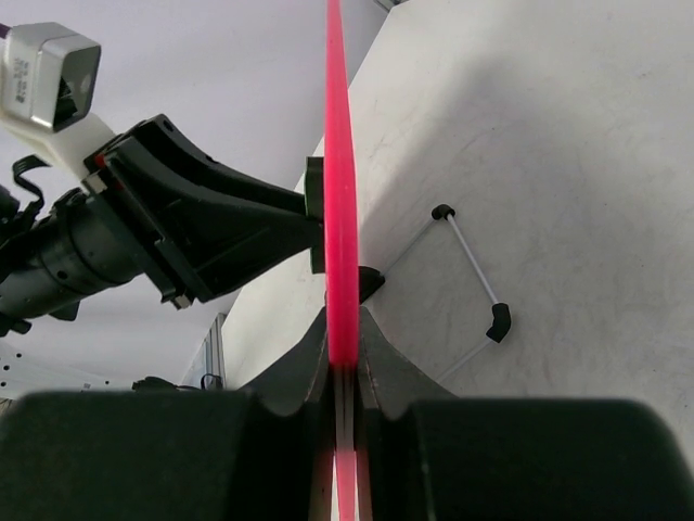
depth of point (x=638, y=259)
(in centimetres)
About 22.6 cm
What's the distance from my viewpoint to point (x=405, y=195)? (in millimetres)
About 455 mm
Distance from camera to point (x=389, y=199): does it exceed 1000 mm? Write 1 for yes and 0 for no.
0
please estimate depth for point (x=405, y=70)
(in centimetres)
About 59.5 cm
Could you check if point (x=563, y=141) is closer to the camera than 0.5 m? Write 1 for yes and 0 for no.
1
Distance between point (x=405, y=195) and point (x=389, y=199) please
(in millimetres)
About 30 mm
